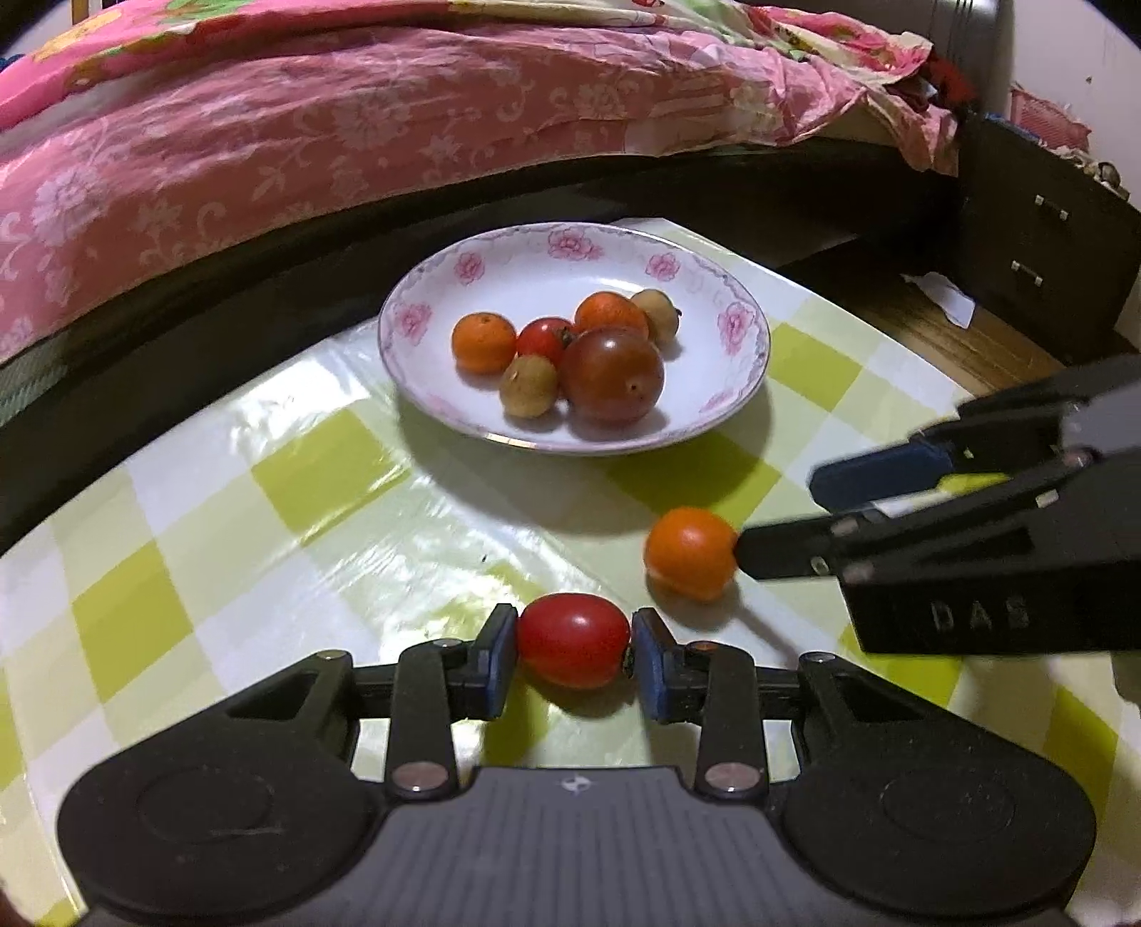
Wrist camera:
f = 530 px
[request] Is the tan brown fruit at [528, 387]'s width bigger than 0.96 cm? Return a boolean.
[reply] True
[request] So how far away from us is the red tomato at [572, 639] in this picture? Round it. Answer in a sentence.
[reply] I'd say 14 cm.
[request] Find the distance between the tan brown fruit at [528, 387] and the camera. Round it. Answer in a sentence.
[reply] I'd say 21 cm.
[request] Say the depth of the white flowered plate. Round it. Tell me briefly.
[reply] 28 cm.
